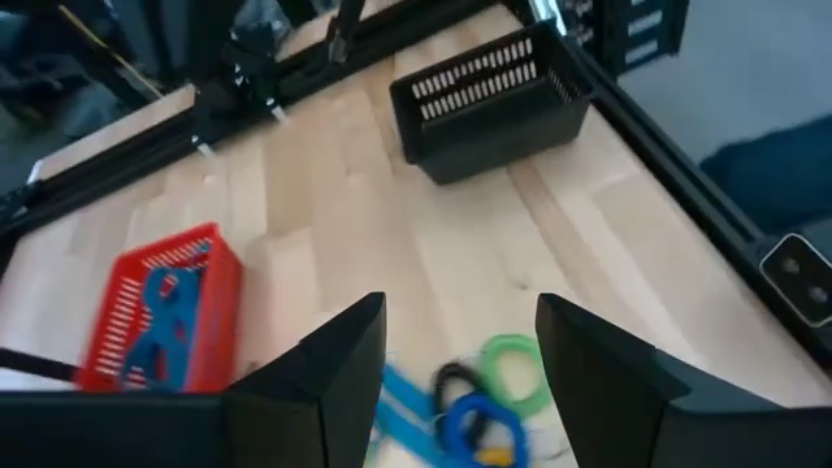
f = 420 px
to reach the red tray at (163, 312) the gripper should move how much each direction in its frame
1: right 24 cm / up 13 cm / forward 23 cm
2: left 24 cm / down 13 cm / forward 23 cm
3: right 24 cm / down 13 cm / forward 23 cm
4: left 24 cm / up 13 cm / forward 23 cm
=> 2: left 24 cm / down 13 cm / forward 23 cm
